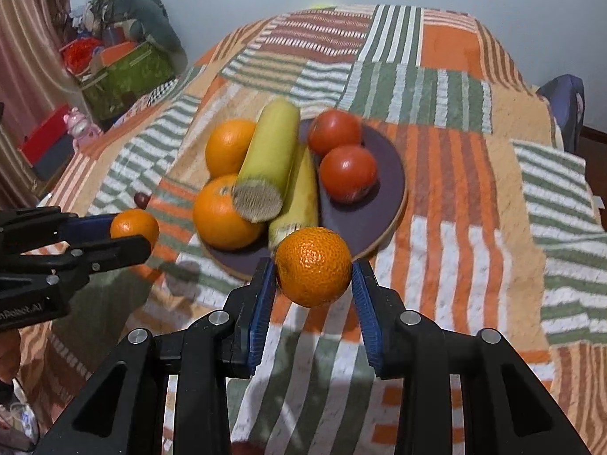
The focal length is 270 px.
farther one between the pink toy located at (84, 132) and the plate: the pink toy
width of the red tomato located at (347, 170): 44 millimetres
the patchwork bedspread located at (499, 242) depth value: 175 millimetres
